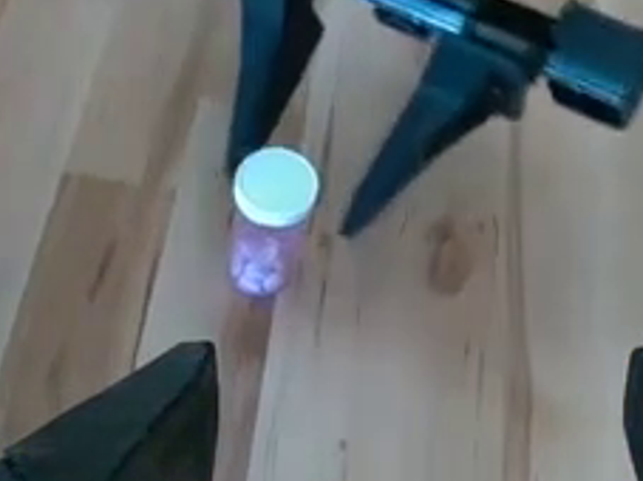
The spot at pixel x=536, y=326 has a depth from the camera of 359mm.
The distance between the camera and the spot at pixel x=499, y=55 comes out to 305mm.
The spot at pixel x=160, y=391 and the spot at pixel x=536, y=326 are 288mm apart.
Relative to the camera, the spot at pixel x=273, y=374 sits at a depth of 332mm.
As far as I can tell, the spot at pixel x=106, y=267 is 342mm from the camera.
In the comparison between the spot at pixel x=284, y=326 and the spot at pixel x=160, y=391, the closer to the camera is the spot at pixel x=160, y=391.
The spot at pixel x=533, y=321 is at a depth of 360mm.
